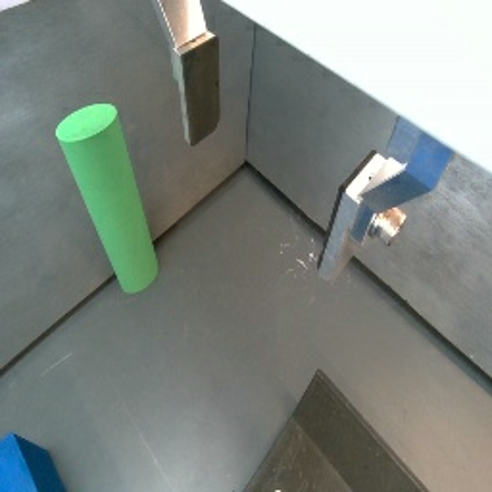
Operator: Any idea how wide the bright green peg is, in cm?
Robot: Around 4.0 centimetres across.
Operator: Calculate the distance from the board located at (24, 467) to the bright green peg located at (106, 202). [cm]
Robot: They're about 15.1 centimetres apart.
